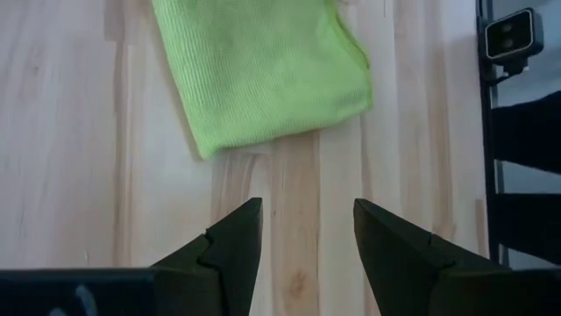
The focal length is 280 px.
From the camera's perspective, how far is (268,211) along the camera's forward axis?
208 millimetres

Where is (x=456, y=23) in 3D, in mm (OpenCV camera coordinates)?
(202, -160, 327)

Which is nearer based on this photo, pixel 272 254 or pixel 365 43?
pixel 272 254

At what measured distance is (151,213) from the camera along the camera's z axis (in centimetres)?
17.4

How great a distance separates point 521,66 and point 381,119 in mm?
190

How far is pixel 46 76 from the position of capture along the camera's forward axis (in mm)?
155

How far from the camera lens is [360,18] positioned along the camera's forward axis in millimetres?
261

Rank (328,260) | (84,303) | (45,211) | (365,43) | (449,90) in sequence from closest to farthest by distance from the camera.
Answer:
1. (84,303)
2. (45,211)
3. (328,260)
4. (365,43)
5. (449,90)

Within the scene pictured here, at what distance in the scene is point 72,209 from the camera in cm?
15.6

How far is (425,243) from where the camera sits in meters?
0.069

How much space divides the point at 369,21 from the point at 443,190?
18.6cm

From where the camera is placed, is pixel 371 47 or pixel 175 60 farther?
pixel 371 47

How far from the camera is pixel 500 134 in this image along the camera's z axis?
0.346 m

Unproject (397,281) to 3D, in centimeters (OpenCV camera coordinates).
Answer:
(3.0, 3.1, 7.3)

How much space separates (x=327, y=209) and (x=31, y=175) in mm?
191

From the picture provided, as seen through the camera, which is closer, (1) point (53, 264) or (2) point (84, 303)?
(2) point (84, 303)

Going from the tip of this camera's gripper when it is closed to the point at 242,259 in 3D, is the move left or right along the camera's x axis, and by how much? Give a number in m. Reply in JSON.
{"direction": "left", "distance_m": 0.021}

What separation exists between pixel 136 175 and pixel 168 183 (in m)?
0.019

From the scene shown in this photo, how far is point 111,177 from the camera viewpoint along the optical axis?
0.166 m

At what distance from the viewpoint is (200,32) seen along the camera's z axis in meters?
0.193

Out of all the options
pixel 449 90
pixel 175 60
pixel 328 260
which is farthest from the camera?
pixel 449 90

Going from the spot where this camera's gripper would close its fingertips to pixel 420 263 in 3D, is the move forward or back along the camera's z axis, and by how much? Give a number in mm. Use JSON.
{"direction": "back", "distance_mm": 46}

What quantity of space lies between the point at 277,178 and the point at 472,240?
0.246 m

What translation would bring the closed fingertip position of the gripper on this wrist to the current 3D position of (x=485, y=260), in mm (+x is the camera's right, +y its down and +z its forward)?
(33, 2, -49)

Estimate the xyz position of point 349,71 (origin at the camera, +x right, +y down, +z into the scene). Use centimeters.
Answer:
(5.3, -7.1, 22.5)

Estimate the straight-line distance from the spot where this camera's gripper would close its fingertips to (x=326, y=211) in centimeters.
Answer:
12.5

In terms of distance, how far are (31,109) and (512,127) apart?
469mm
